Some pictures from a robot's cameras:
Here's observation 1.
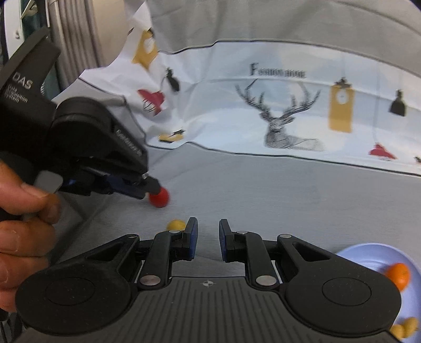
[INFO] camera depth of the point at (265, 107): 44 centimetres
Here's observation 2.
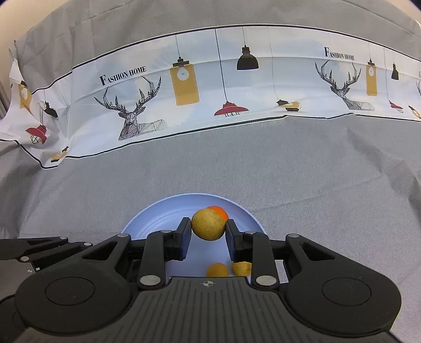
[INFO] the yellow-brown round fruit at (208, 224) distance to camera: 14 centimetres
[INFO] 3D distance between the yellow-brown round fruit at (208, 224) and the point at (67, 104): 58 centimetres
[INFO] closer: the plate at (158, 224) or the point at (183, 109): the plate at (158, 224)
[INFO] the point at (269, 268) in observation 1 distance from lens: 6 centimetres
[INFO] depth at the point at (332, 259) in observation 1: 6 centimetres
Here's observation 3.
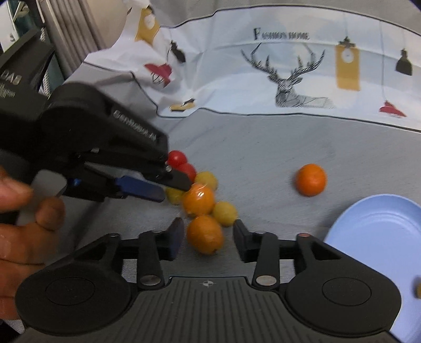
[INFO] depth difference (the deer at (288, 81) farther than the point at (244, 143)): 9 centimetres
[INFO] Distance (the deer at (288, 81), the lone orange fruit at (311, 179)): 29 centimetres
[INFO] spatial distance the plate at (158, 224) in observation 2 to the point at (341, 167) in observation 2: 33 centimetres
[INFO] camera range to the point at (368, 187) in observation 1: 26 centimetres
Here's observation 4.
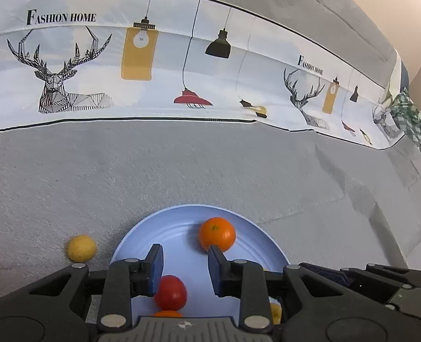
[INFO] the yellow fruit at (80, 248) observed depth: 19 centimetres
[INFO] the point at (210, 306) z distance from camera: 22 centimetres
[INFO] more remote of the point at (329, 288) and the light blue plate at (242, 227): the light blue plate at (242, 227)
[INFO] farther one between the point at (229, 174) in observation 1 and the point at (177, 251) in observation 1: the point at (229, 174) in observation 1
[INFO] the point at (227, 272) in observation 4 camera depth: 11 centimetres
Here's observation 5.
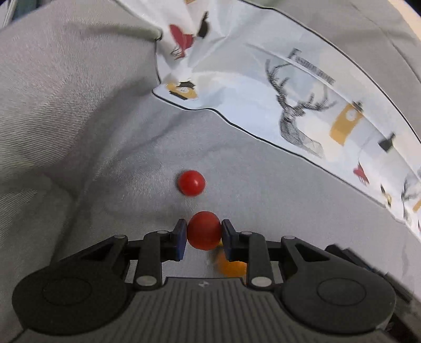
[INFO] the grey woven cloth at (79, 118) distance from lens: 12 centimetres
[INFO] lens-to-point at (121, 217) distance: 20 centimetres
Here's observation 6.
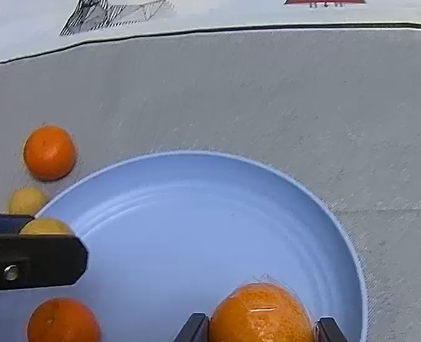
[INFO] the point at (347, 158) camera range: 30 centimetres
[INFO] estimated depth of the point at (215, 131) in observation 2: 41 centimetres
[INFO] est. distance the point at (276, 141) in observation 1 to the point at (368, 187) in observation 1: 21 centimetres
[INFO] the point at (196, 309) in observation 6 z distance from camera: 24 centimetres
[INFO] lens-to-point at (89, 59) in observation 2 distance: 39 centimetres
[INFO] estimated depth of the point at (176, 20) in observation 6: 45 centimetres
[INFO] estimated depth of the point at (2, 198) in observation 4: 20 centimetres
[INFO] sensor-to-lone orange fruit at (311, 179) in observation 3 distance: 21 centimetres
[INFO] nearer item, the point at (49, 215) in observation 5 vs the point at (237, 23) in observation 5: the point at (49, 215) in observation 5
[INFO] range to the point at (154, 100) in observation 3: 38 centimetres
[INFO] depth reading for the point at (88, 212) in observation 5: 19 centimetres
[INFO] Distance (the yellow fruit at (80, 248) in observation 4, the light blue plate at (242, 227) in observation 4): 18 centimetres
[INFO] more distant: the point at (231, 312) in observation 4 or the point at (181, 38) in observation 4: the point at (181, 38) in observation 4
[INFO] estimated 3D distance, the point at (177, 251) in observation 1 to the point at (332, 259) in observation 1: 7 centimetres
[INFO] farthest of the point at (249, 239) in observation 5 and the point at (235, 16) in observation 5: the point at (235, 16) in observation 5
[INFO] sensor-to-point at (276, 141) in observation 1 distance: 38 centimetres
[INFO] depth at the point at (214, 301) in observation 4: 22 centimetres
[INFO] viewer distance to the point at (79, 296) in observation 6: 26 centimetres
